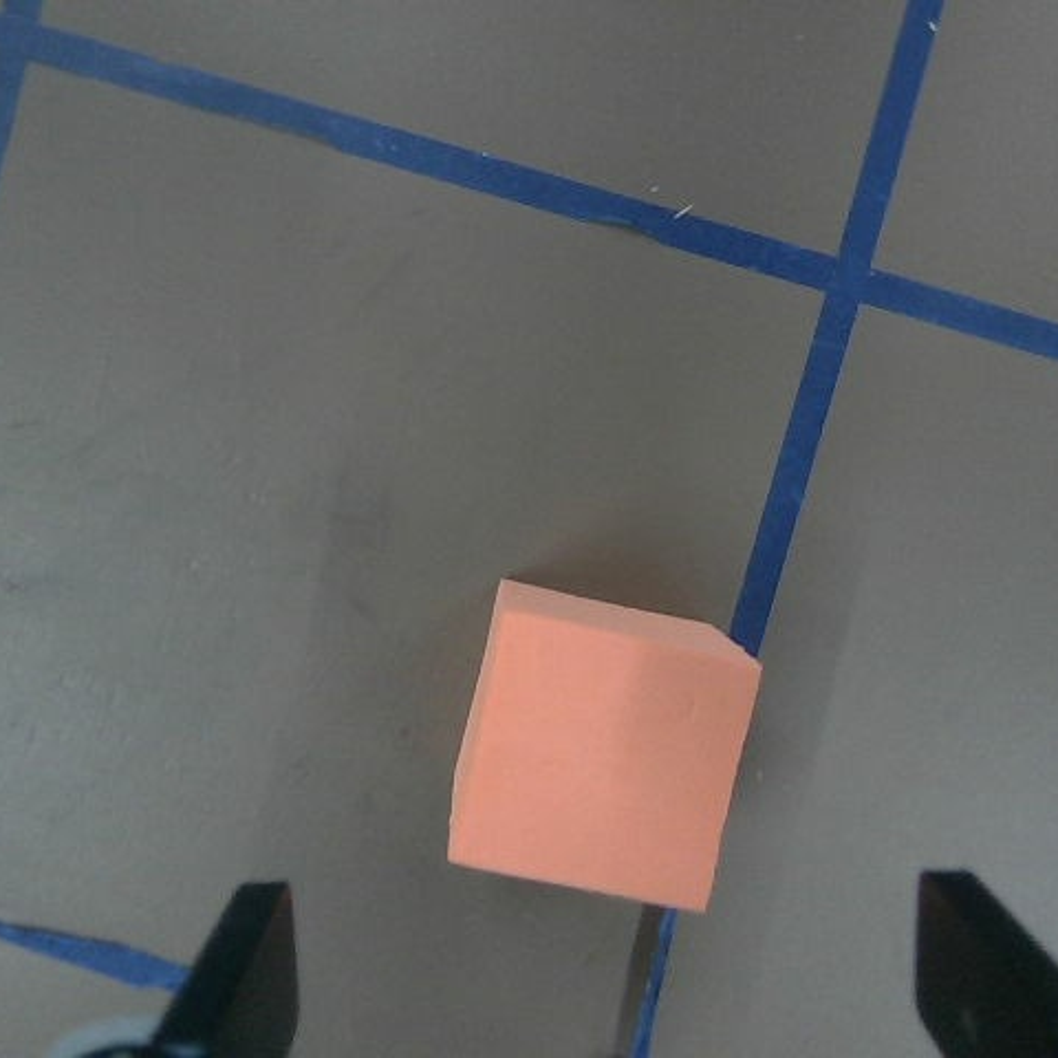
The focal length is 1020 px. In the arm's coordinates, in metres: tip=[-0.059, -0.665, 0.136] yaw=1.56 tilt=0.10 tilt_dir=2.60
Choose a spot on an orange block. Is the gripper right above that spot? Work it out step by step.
Orange block: at (613, 710)
Spot straight below the gripper: (562, 782)
Offset right in the image ≈ 0.012 m
Offset up in the image ≈ 0.016 m
Image right, in the arm's axes = (cos(yaw), sin(yaw)) = (cos(1.56), sin(1.56)) = (0.011, 1.000)
Image up, in the arm's axes = (-sin(yaw), cos(yaw)) = (-1.000, 0.011)
Move = offset right × image right + offset up × image up = 0.012 × (0.011, 1.000) + 0.016 × (-1.000, 0.011) = (-0.016, 0.012) m
Goal = tip + move = (-0.059, -0.665) + (-0.016, 0.012) = (-0.075, -0.653) m
Distance to move = √((-0.016)² + 0.012²) = 0.02000 m
Lined up (within 0.02 m)? 0.02000 ≥ 0.02, so no
